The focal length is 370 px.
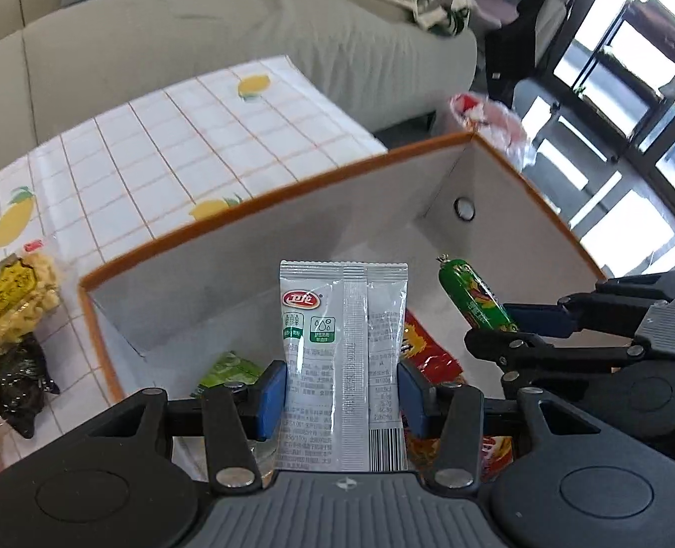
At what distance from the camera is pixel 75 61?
1.360ft

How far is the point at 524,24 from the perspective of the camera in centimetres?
82.9

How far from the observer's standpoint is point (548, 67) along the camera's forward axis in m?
1.629

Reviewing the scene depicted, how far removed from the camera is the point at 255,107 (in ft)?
1.351

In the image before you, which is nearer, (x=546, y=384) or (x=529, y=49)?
(x=546, y=384)

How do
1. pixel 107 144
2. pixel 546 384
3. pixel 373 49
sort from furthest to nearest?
pixel 373 49, pixel 107 144, pixel 546 384

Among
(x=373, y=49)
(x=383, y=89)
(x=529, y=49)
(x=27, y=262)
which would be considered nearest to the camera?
(x=27, y=262)

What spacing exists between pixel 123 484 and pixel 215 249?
159 mm

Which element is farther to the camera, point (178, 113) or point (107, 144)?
point (178, 113)

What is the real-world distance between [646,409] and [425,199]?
0.273 m

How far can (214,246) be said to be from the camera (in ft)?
0.642

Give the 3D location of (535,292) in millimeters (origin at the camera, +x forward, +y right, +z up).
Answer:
(289, 172, -16)

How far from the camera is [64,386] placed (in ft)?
0.708

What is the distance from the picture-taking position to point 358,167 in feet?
0.722

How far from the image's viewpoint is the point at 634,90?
121.4 cm

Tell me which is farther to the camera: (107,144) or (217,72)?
(217,72)

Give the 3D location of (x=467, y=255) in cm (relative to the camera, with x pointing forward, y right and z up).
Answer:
(34.1, 12.4, 1.8)

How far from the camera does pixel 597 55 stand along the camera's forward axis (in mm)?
1256

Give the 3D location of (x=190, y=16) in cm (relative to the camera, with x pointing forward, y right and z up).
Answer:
(50.6, -26.4, 46.0)

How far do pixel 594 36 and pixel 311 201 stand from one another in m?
2.178

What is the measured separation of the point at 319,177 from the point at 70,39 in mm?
667

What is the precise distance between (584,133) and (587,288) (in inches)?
75.47

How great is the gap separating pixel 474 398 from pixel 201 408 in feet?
0.235
